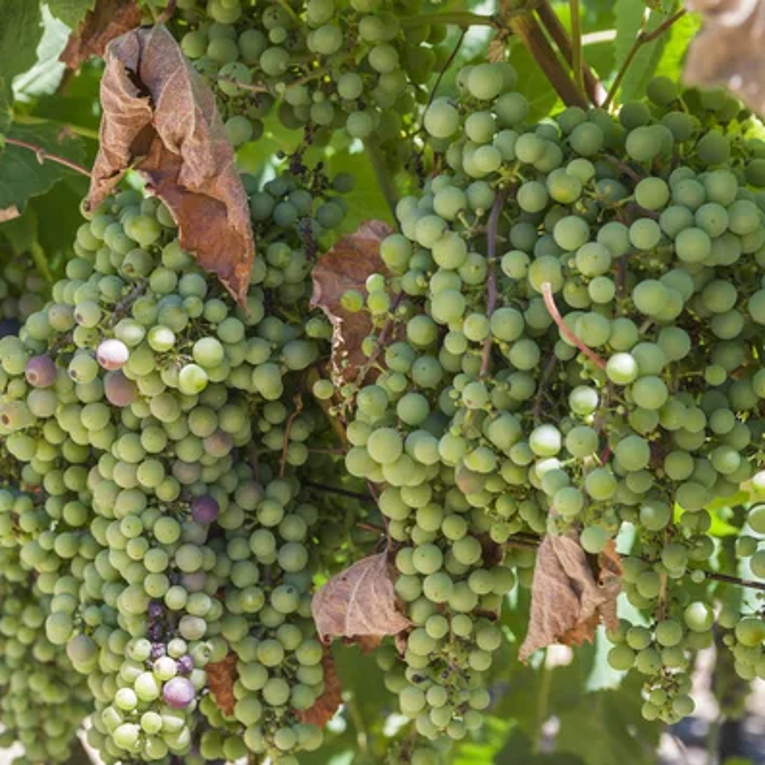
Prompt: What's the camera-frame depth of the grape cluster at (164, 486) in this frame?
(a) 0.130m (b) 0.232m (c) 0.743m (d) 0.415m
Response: c

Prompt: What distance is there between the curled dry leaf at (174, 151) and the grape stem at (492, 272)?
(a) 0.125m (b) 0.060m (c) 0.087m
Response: a

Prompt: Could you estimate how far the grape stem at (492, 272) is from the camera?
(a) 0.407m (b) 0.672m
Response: b

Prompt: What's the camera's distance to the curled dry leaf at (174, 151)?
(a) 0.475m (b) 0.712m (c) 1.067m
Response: b

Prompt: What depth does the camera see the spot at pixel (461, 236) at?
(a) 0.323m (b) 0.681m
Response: b

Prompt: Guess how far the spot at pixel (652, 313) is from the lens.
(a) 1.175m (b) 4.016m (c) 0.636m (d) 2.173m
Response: c

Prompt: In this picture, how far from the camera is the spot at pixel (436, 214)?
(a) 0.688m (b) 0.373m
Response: a

